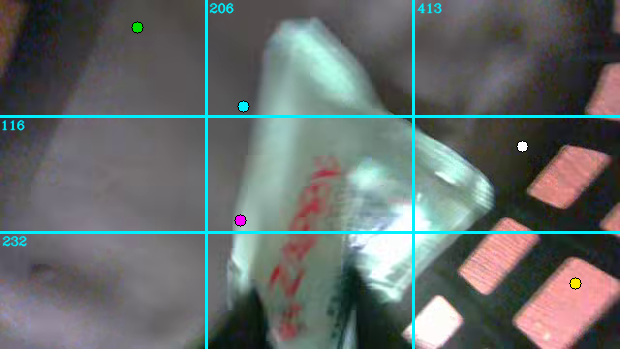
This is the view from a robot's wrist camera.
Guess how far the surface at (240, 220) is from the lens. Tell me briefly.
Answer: Around 10.8 cm.
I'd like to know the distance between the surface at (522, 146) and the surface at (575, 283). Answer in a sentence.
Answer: They're about 14.6 cm apart.
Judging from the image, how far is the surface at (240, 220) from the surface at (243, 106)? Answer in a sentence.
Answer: I'd say 3.8 cm.
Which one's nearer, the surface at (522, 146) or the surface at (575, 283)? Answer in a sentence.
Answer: The surface at (522, 146) is closest.
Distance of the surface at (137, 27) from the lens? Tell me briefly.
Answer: Roughly 8.4 cm.
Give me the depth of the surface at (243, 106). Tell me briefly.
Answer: 9.6 cm or so.
